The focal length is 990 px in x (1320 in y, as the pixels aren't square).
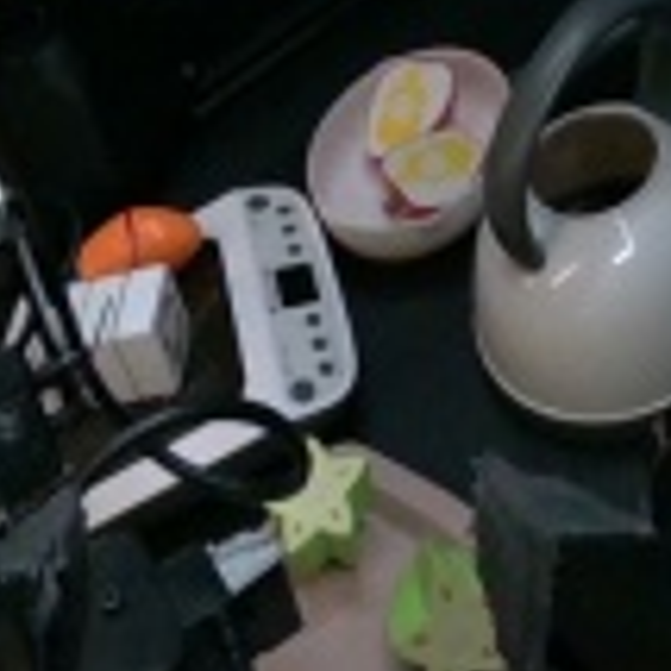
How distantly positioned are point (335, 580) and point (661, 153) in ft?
0.65

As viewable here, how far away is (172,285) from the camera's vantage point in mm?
511

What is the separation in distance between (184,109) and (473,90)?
0.22 metres

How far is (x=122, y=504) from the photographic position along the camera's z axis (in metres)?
0.47

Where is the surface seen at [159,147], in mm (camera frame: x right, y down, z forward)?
(-122, -97, 679)

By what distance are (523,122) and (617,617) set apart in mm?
314

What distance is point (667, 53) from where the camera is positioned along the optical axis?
1.436ft

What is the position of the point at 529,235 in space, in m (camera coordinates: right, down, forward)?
(0.080, -0.031, 0.425)

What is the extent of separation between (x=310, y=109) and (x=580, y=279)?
0.966 ft

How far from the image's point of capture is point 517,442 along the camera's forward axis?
0.46 m

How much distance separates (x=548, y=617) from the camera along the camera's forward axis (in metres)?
0.12

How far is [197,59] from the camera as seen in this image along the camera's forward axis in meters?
0.72

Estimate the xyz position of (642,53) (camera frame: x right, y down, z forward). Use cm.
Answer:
(13.1, -9.1, 44.6)

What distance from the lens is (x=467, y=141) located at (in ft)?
1.83

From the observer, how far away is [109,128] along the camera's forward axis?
64.2cm

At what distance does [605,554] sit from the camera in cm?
11.2

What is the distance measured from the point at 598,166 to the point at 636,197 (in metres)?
0.06
